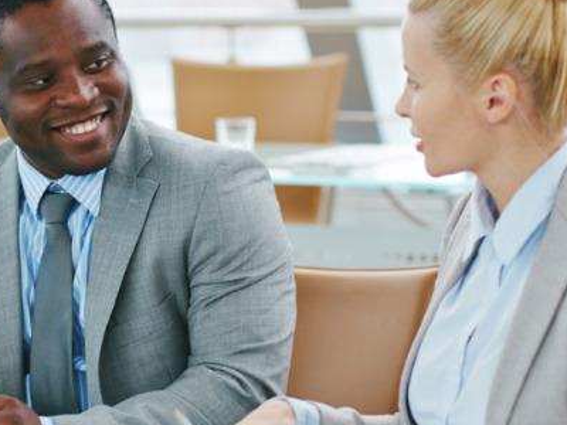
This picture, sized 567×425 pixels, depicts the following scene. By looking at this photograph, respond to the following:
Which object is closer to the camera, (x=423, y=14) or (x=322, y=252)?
(x=423, y=14)

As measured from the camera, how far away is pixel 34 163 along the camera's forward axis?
6.77 ft

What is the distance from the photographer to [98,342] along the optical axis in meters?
2.00

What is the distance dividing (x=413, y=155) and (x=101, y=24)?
2.16 meters

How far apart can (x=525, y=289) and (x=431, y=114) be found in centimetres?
21

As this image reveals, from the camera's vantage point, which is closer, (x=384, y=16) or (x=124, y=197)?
(x=124, y=197)

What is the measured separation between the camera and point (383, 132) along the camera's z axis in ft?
23.9

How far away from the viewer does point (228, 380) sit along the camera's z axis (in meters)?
1.96

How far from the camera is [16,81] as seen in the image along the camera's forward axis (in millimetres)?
1998

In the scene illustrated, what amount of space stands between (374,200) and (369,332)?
3654mm

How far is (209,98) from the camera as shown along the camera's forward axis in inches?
187

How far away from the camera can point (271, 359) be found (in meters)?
2.02

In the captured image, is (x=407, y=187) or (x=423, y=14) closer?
(x=423, y=14)

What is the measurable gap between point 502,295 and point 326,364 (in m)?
0.57

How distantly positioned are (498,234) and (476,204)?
0.27 ft

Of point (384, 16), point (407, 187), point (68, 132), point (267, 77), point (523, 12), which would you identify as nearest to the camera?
point (523, 12)

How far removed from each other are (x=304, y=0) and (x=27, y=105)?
5.38 m

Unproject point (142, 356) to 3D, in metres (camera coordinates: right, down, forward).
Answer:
(-0.17, 0.18, 2.02)

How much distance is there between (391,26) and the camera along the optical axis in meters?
5.75

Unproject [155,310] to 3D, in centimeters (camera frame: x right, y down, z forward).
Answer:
(-16, 12, 202)

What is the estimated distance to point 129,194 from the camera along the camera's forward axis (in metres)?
2.03

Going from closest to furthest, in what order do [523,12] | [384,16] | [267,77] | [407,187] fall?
1. [523,12]
2. [407,187]
3. [267,77]
4. [384,16]

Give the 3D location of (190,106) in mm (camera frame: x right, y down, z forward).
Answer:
(-269, -306, 4770)
